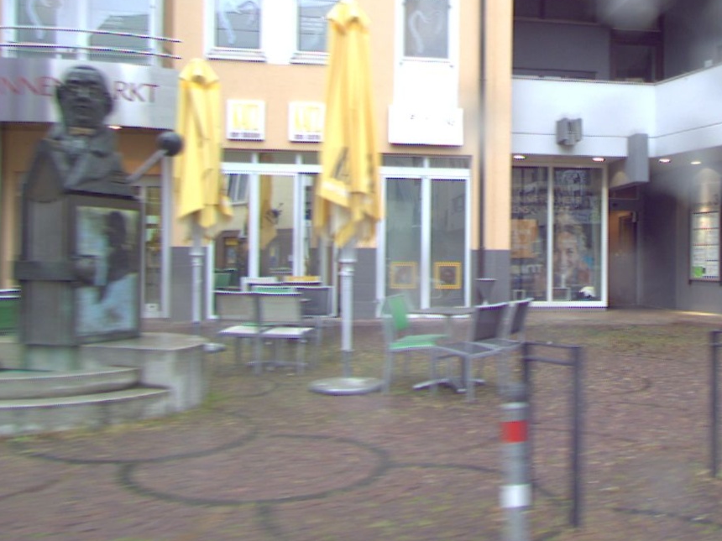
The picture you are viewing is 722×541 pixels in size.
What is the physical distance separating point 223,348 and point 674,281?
10.4 metres

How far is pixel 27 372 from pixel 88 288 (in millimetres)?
1106

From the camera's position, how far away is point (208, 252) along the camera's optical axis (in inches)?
585

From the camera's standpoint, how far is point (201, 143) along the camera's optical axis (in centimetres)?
1069

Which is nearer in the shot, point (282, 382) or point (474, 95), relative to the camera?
point (282, 382)

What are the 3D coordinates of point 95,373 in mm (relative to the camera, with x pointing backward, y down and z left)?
(-6703, 744, 1963)

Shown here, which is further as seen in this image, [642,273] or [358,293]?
[642,273]

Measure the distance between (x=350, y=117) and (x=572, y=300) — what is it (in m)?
10.3

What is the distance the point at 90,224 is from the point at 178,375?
1.46 metres

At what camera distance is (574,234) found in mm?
17336

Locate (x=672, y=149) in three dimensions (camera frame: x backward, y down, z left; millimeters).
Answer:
(-14815, -2190, -5858)

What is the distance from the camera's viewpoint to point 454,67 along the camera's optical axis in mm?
14770

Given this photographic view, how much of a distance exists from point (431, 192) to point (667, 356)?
6503 mm

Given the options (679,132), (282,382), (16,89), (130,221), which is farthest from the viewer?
(679,132)

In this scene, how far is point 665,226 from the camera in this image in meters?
17.4

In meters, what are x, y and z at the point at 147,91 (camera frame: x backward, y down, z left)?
(-13.72, -2.74, 3.30)

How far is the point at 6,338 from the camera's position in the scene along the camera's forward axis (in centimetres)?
752

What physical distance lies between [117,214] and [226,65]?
7694 mm

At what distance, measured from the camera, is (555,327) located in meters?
12.4

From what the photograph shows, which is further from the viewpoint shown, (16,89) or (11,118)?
(11,118)

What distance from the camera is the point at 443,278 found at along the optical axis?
1500 centimetres

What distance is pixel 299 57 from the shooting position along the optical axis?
14672 mm

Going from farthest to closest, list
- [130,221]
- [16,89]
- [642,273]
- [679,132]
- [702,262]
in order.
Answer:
[642,273]
[702,262]
[679,132]
[16,89]
[130,221]
